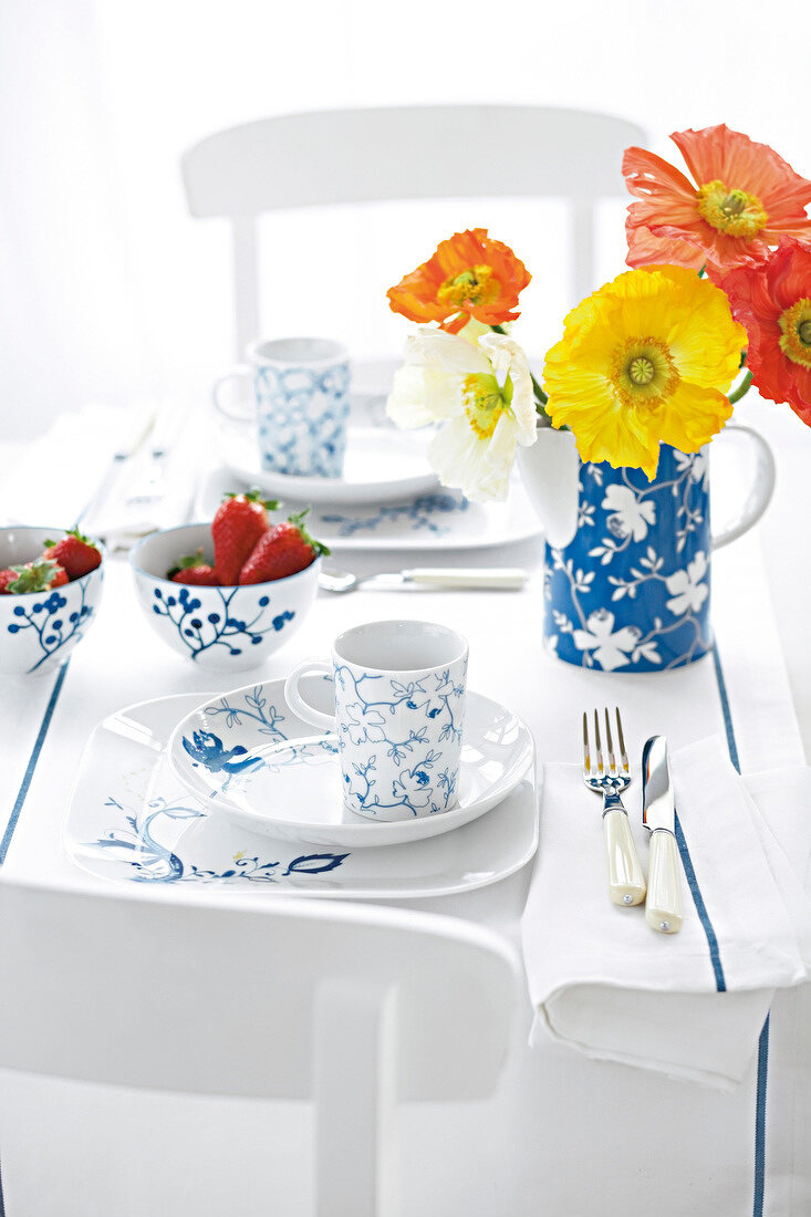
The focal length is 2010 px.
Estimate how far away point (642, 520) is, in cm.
126.6
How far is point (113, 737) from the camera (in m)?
1.199
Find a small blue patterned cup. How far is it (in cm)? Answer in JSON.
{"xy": [395, 716], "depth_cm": 107.9}
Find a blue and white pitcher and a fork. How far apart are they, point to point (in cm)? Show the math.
Blue and white pitcher: pixel (630, 551), depth ≈ 127.7 cm
Fork: pixel (613, 813), depth ≈ 109.4 cm
Offset in the image plane ≈ 15.1 cm
Depth offset = 127.7 − 109.4 = 18.3 cm
Total distance = √(offset in the image plane² + depth offset²) = √(15.1² + 18.3²) = 23.7 cm
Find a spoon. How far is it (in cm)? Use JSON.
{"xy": [425, 579], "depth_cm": 145.5}
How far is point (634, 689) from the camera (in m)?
1.287
